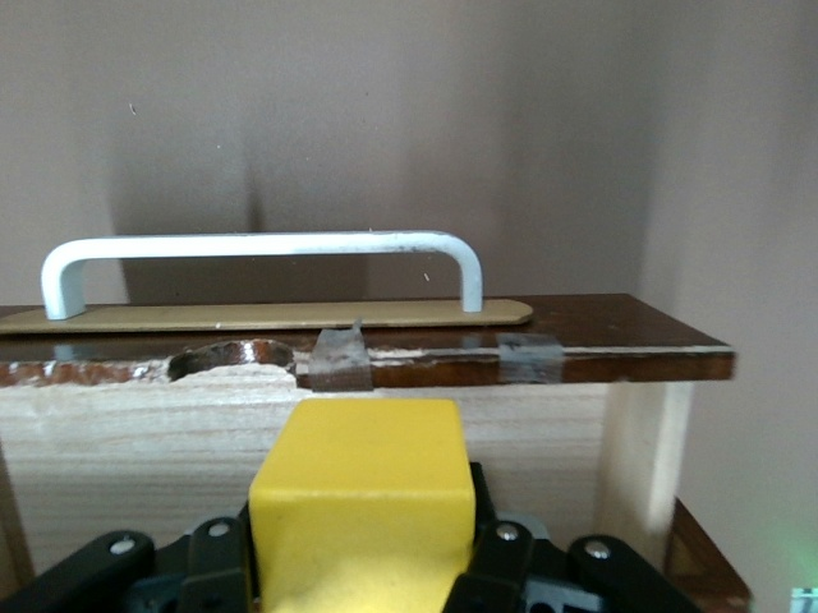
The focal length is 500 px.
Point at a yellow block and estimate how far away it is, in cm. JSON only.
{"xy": [362, 492], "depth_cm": 11.4}
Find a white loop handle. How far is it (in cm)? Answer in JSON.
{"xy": [60, 277], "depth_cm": 18.9}
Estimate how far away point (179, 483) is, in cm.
25.3
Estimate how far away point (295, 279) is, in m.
0.347
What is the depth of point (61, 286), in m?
0.190
